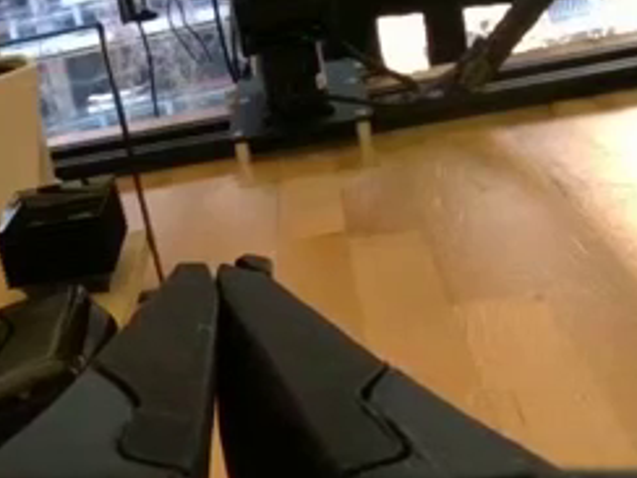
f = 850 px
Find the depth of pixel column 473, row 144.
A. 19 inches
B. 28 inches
B.
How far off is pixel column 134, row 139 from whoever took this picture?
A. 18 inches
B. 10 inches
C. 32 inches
C.
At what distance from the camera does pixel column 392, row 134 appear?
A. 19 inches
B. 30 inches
B.
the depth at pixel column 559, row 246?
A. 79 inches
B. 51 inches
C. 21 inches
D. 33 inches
C.
